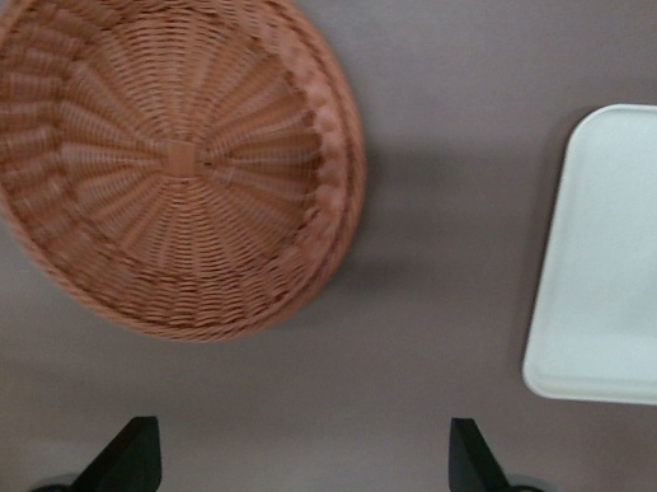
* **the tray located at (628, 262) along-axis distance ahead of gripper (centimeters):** 26.1
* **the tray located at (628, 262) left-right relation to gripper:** right
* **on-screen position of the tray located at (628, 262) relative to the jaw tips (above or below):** above
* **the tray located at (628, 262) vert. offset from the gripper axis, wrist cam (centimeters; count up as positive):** +1.3
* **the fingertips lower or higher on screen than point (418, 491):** higher
